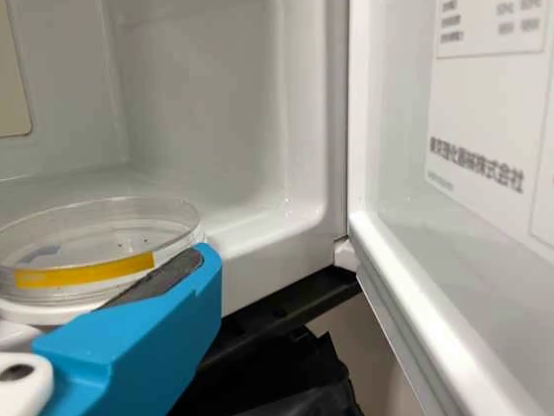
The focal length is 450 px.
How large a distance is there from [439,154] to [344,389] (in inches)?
5.69

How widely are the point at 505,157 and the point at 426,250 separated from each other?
6.2cm

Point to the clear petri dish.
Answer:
(99, 233)

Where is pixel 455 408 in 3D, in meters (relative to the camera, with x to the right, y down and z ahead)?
(0.046, 0.052, 0.118)

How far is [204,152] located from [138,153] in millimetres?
97

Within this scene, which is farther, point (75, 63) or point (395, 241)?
point (75, 63)

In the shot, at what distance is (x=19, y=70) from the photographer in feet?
1.16

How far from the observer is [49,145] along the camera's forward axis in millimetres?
378

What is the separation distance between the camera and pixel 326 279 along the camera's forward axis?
27.4 cm

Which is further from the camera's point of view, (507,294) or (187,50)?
(187,50)

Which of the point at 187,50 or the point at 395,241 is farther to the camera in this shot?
the point at 187,50

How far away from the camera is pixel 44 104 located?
0.37 m

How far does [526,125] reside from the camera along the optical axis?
8.7cm

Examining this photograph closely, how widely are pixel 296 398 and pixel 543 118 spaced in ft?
0.61

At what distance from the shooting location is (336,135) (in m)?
0.24

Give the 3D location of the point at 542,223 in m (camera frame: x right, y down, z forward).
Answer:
(0.049, 0.003, 0.084)

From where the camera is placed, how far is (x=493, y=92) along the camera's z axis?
0.10m

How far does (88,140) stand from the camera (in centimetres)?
39.0
